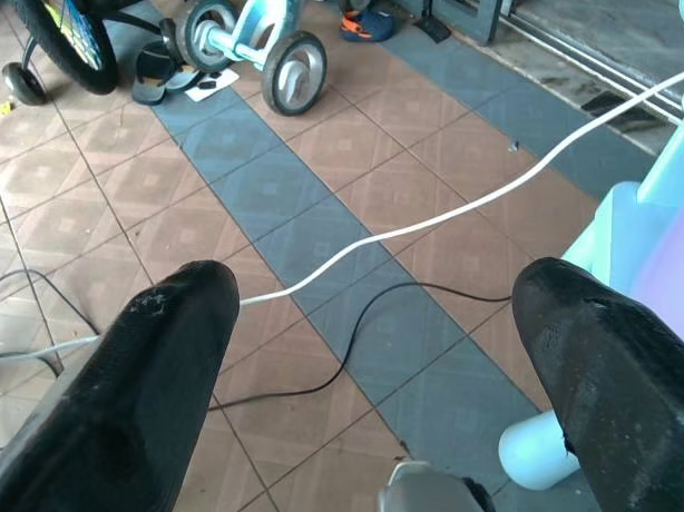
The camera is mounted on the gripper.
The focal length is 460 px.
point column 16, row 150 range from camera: 111 cm
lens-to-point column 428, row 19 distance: 121 cm
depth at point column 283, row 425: 72 cm
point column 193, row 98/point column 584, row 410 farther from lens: point column 193, row 98
